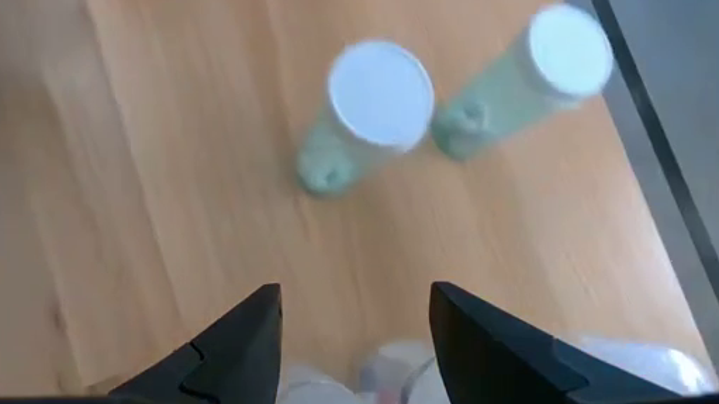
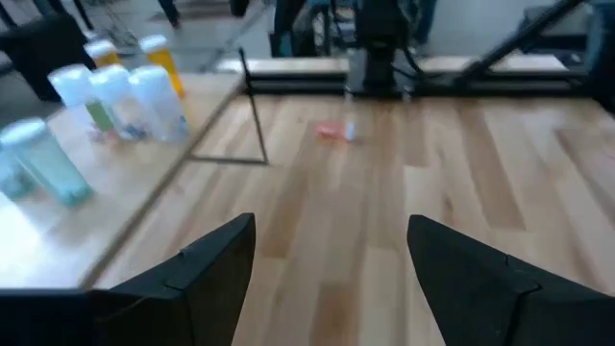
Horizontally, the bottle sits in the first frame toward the right.
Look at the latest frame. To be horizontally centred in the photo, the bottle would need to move right.
